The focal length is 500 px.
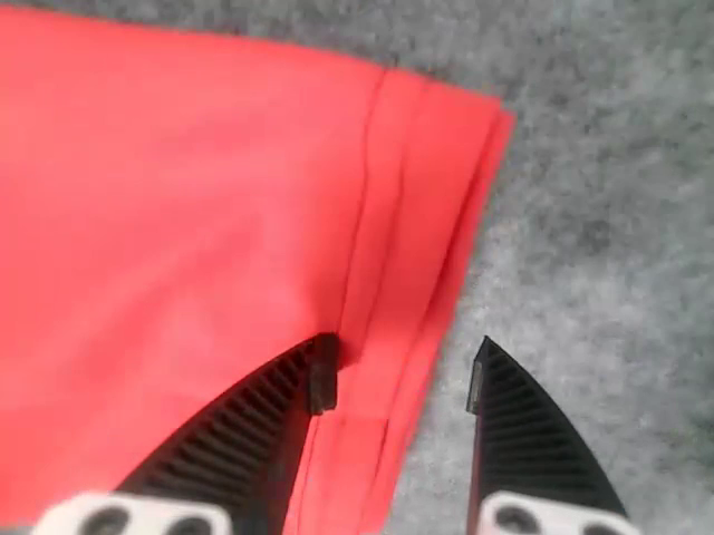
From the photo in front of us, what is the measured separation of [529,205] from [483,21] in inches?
1.77

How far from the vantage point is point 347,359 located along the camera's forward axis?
0.466 feet

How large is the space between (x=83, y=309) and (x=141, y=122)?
59 millimetres

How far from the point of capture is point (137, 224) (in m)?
0.126

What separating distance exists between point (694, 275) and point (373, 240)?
88 mm

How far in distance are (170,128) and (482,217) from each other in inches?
3.05

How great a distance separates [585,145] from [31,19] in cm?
12.7

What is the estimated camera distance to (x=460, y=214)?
121mm

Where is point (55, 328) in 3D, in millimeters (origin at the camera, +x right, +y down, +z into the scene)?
(-88, 17, 143)

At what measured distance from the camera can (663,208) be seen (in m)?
0.127

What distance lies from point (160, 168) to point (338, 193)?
4.2 cm

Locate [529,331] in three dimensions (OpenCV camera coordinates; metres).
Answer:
(0.047, 0.019, 0.147)

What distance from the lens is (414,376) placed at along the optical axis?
0.144 m

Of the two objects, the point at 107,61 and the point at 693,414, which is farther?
the point at 693,414

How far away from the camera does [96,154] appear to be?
116 millimetres

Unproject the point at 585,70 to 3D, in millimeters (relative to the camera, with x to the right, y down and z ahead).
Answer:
(49, -44, 113)

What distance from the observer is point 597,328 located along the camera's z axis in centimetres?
14.5

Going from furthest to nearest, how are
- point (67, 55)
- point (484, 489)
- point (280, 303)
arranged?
point (280, 303) → point (67, 55) → point (484, 489)

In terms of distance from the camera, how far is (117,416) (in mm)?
159

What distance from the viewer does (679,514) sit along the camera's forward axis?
0.604ft

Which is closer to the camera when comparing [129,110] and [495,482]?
[495,482]

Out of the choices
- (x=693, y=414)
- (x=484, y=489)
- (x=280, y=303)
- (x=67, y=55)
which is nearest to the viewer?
(x=484, y=489)
